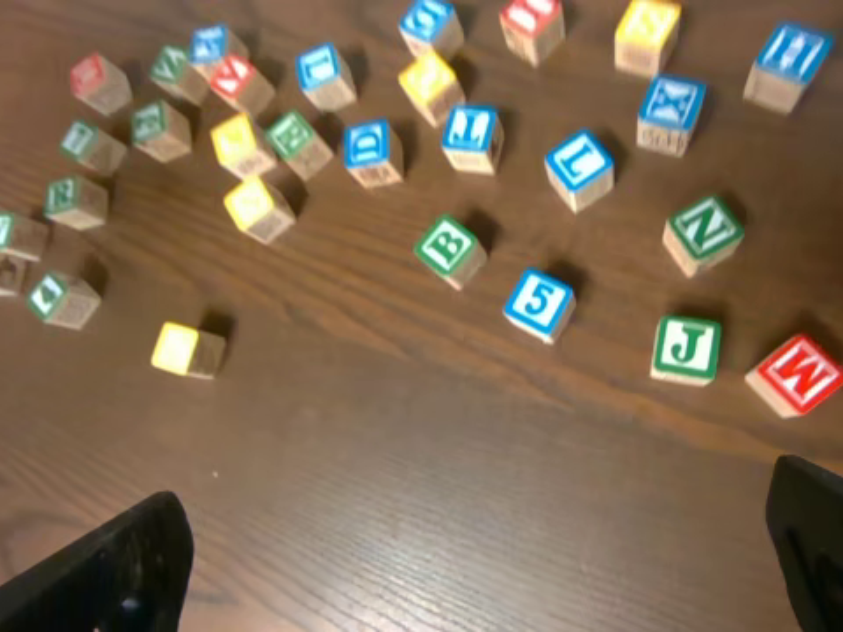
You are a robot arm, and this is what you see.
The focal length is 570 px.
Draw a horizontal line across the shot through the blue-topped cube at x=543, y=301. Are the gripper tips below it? Yes
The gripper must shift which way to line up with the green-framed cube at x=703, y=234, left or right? Right
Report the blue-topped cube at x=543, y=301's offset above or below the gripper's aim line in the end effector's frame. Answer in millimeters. 55 millimeters down
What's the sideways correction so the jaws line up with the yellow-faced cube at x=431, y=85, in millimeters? 20 millimeters to the left
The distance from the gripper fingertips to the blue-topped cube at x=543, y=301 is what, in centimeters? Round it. 23 centimeters
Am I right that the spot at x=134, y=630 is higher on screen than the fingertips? No
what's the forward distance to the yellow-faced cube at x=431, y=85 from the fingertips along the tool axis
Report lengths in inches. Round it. 13 inches
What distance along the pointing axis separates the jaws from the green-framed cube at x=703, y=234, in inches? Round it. 9 inches
